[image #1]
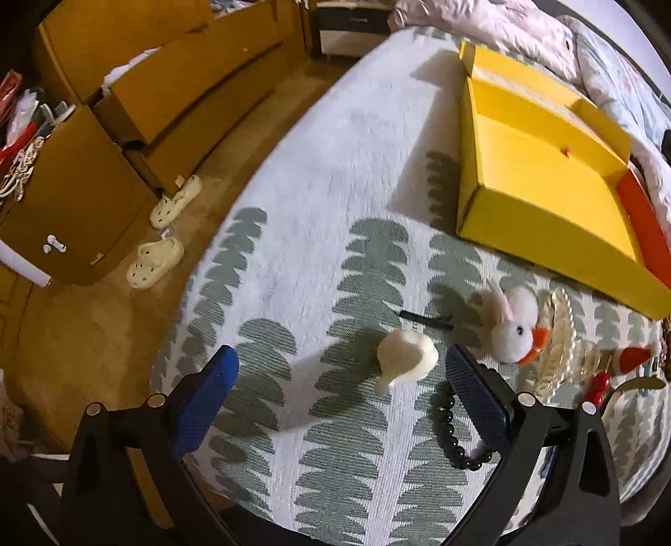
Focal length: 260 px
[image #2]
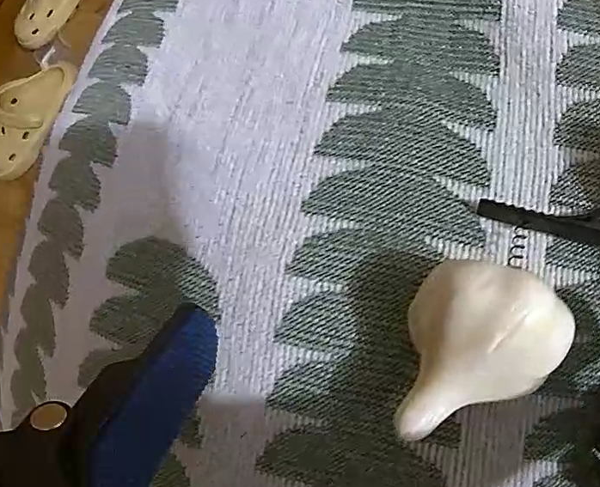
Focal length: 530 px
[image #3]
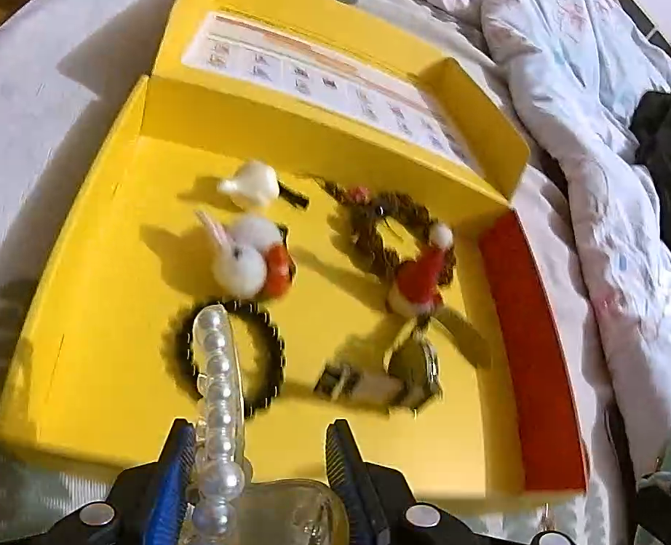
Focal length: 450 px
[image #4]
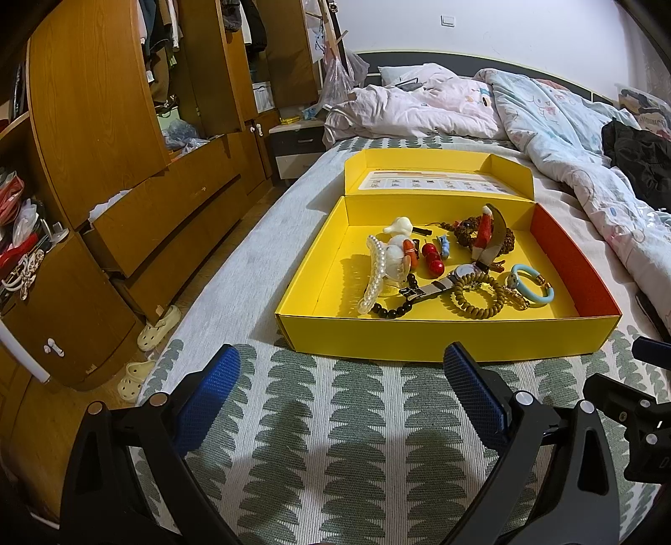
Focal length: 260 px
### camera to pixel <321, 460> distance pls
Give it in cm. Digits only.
16.7

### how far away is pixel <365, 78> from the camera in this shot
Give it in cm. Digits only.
124.1

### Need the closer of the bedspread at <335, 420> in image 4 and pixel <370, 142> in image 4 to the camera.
bedspread at <335, 420> in image 4

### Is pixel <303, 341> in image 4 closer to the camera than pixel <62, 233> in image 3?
No

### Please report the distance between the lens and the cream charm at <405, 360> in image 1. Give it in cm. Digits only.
13.1

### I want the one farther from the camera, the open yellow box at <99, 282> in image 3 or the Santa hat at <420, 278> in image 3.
Santa hat

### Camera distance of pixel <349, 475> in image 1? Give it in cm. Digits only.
12.2

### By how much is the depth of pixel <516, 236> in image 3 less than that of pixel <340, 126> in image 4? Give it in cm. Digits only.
56.0

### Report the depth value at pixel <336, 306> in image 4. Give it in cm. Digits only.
28.8

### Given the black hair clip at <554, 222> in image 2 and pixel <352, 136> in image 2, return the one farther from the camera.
pixel <352, 136> in image 2

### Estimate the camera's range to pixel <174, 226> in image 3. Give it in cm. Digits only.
27.7

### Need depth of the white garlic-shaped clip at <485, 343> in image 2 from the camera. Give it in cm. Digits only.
9.6

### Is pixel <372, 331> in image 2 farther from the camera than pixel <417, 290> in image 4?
No

